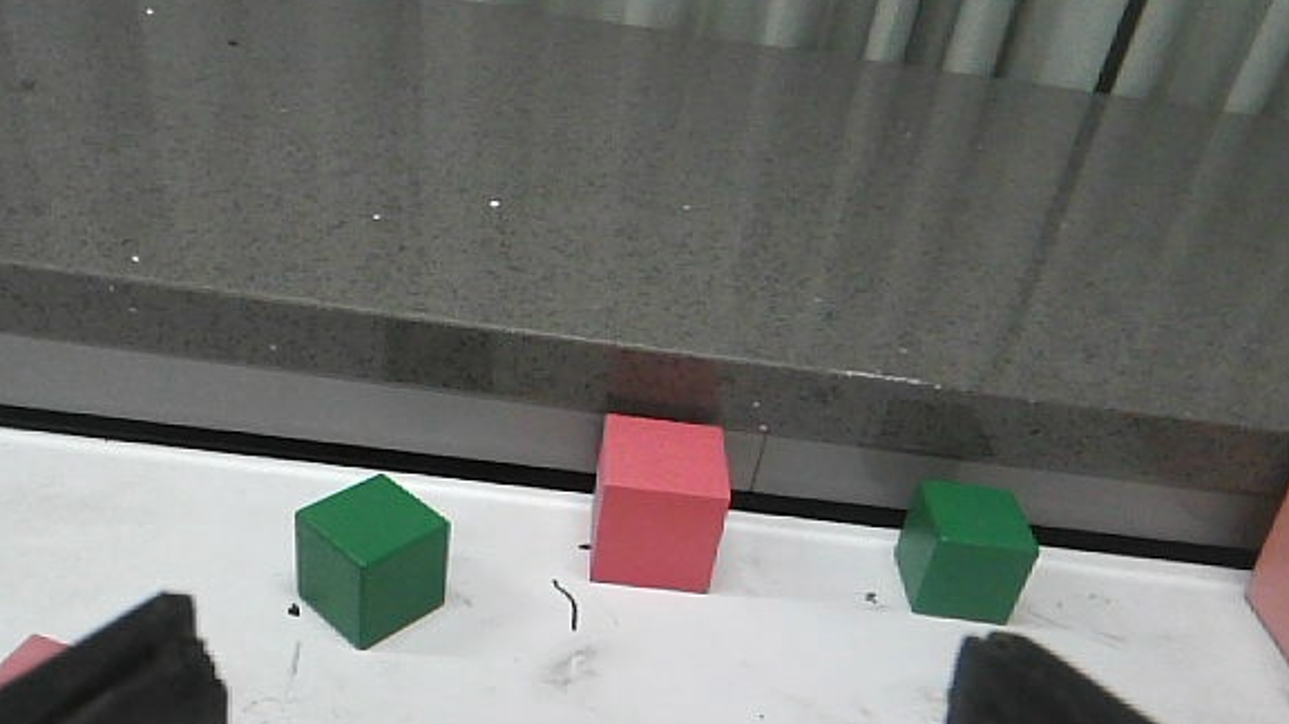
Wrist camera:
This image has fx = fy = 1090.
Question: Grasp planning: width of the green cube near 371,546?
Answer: That'd be about 76 millimeters.

